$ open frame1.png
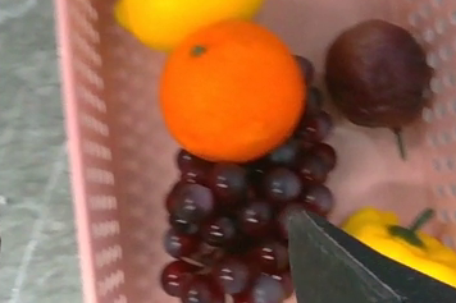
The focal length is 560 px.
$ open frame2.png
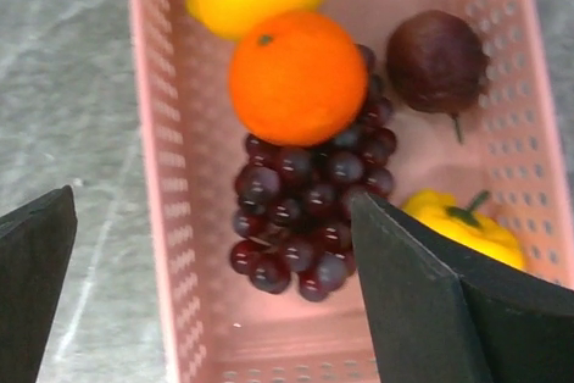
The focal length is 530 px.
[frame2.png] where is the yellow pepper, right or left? right
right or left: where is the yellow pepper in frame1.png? right
